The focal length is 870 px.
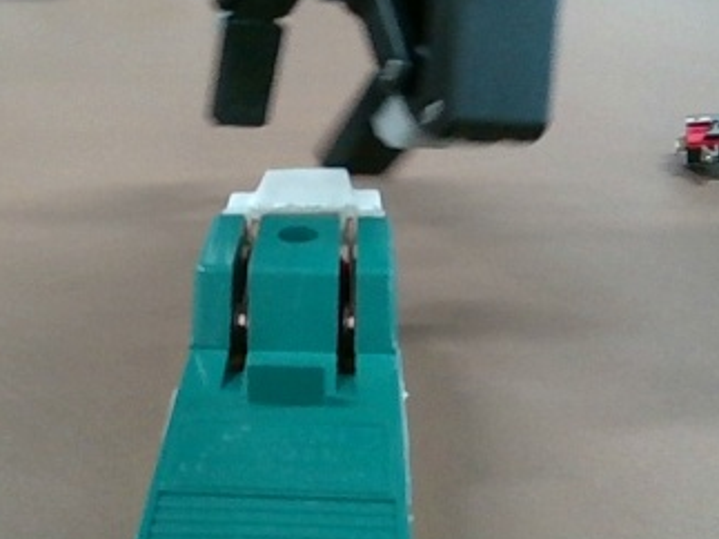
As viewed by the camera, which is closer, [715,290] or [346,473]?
[346,473]

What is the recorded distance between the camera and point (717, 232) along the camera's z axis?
0.307 m

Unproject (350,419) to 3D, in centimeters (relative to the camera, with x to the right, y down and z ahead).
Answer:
(-0.2, 2.7, 15.3)

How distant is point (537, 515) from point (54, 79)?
38.0 centimetres

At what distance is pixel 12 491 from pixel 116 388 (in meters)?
0.041

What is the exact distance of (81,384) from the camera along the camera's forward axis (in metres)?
0.215

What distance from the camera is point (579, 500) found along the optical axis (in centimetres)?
18.5

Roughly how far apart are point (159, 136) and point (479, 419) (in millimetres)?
232

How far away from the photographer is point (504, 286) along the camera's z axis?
0.879 ft

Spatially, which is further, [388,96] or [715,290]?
[715,290]

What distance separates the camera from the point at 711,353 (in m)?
0.238

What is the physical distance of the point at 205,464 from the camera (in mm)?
140

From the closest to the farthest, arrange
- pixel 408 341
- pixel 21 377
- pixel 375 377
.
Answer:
pixel 375 377, pixel 21 377, pixel 408 341

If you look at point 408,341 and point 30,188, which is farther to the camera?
point 30,188

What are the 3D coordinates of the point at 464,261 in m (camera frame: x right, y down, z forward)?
(0.033, -0.002, 0.281)

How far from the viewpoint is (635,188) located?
0.340 meters

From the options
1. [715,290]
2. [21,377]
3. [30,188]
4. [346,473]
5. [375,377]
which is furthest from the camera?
[30,188]

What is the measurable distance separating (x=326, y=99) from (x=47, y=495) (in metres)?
0.292

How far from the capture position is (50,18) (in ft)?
1.962

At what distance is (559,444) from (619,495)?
0.019 meters

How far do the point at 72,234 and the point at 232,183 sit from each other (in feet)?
0.225

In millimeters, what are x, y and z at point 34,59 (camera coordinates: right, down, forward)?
(-193, -125, 499)

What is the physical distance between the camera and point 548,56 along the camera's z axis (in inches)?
7.60
